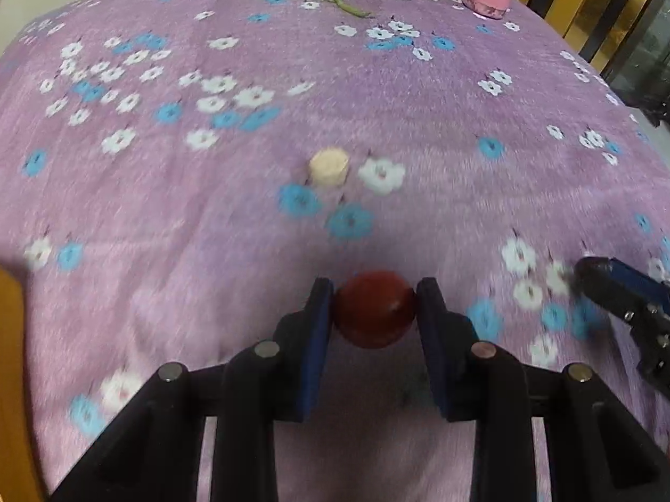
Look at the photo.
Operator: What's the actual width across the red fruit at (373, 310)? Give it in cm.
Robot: 2.8 cm
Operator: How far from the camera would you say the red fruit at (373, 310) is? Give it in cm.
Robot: 10.2 cm
